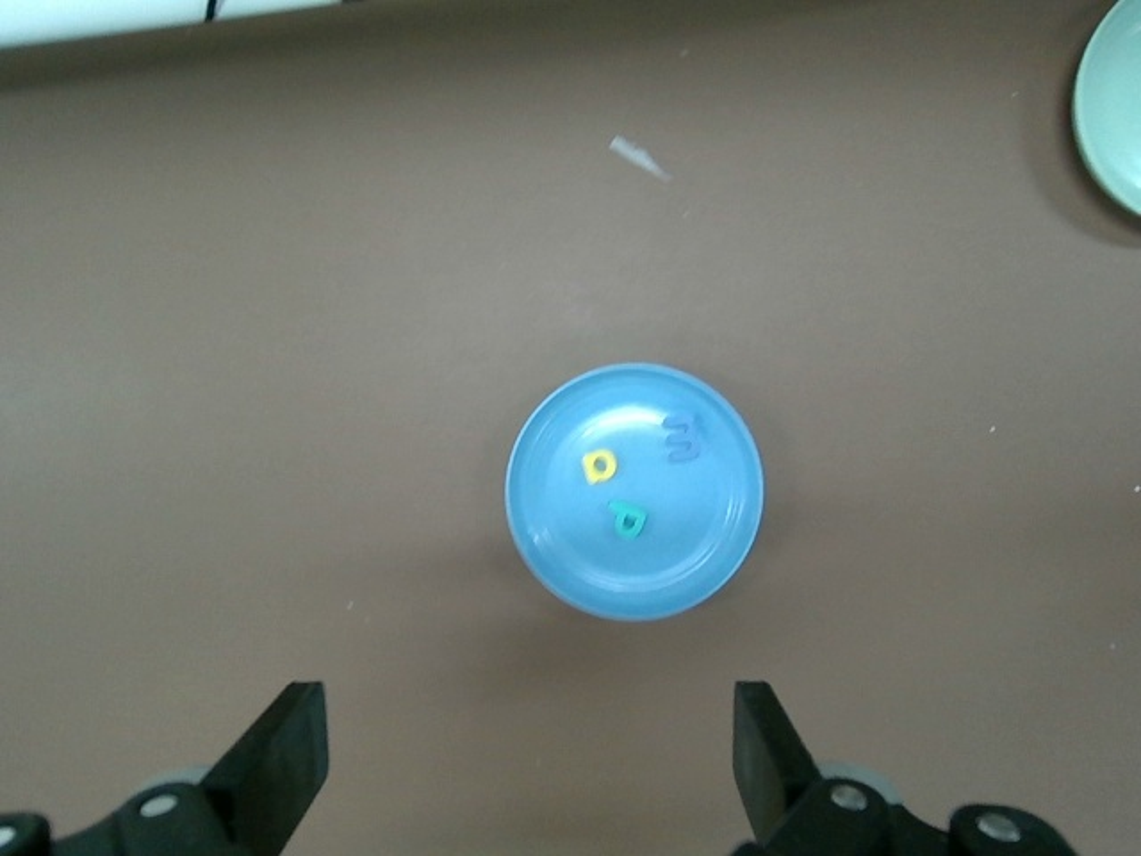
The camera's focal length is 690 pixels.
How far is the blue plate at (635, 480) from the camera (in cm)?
53.2
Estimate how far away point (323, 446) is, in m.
0.56
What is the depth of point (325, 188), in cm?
54.8
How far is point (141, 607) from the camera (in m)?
0.57
